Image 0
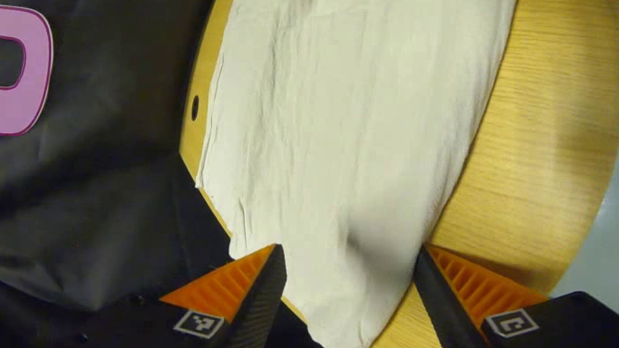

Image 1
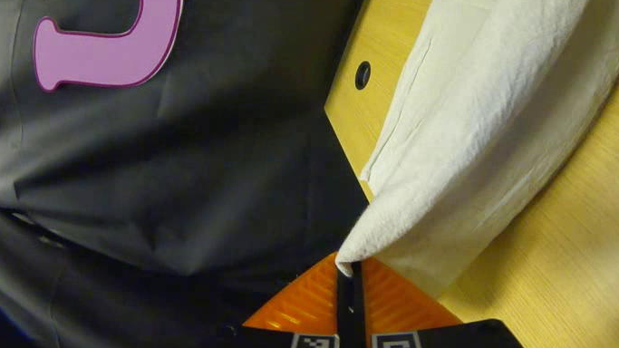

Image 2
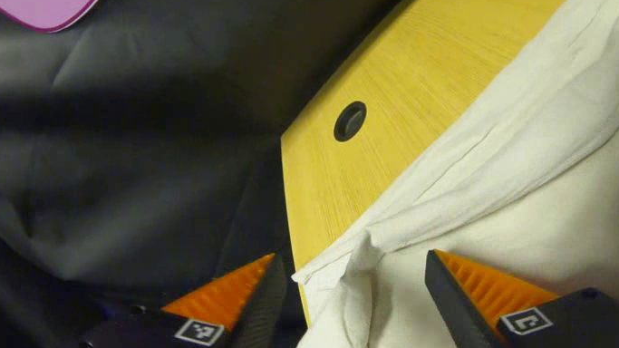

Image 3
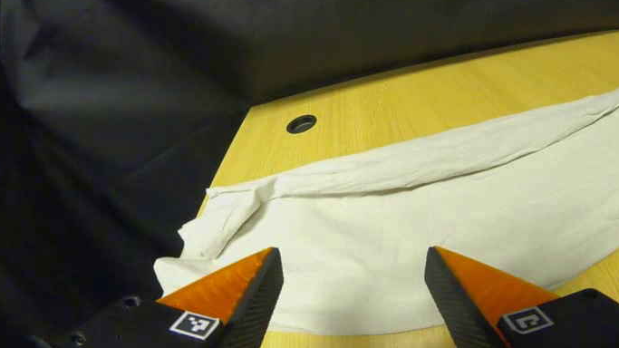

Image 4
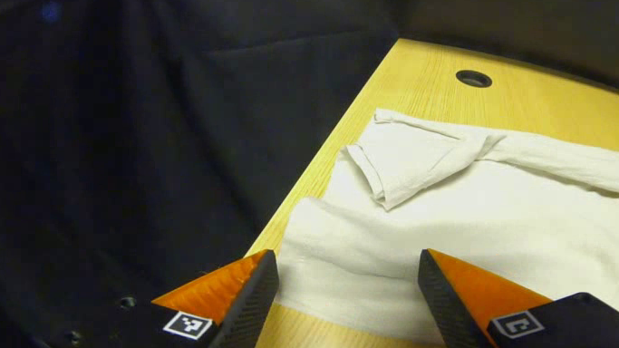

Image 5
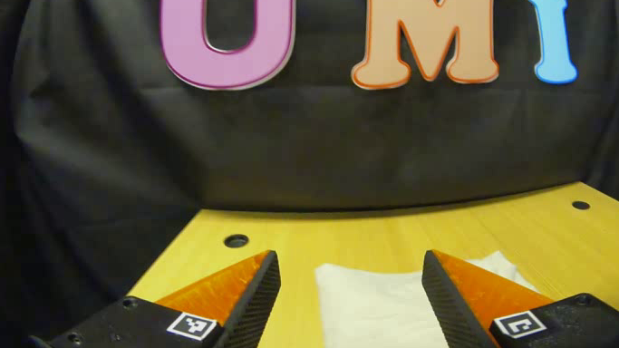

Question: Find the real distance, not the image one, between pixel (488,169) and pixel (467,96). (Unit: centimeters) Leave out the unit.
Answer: 21.7

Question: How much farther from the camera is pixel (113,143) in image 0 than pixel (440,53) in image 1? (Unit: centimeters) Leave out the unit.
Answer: 25.4

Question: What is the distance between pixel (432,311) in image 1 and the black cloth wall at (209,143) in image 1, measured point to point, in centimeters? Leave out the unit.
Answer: 52.1

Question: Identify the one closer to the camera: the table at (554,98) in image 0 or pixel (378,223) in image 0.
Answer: table at (554,98) in image 0

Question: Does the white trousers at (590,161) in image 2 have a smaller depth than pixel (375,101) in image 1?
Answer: Yes.

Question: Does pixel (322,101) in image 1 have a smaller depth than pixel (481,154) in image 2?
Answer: No.

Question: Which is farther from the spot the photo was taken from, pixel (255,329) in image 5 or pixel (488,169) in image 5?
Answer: pixel (488,169) in image 5

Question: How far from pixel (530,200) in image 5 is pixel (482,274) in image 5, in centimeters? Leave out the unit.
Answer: 70.2

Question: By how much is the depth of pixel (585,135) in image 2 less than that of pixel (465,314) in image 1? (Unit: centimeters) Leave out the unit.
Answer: 11.7

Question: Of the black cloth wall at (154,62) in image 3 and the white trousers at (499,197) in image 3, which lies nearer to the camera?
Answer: white trousers

